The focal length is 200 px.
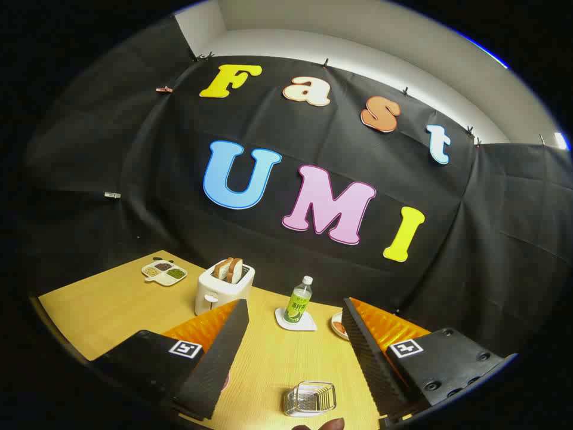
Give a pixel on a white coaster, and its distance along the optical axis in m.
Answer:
[301,325], 0.564 m

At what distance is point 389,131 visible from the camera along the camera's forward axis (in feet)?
2.617

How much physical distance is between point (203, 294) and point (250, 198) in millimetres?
498

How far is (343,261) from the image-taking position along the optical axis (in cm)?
83.6

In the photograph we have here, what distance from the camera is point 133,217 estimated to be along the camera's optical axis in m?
0.830

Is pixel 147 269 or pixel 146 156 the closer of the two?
pixel 147 269

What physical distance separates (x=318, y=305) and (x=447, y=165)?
3.566 feet

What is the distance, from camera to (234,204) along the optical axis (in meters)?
0.831

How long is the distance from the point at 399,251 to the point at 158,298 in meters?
1.047

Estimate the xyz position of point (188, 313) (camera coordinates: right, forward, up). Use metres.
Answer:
(-0.315, 0.482, -0.347)

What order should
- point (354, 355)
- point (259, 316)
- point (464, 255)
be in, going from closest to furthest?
point (354, 355), point (259, 316), point (464, 255)

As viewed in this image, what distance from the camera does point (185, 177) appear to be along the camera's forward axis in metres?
0.830

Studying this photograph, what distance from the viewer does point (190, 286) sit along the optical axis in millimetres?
657

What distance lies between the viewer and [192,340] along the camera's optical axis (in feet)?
0.238

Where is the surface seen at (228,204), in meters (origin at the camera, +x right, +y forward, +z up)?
(-0.253, 0.832, 0.054)

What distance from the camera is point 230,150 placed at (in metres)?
0.811

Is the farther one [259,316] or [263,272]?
[263,272]

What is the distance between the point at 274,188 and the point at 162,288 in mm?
644
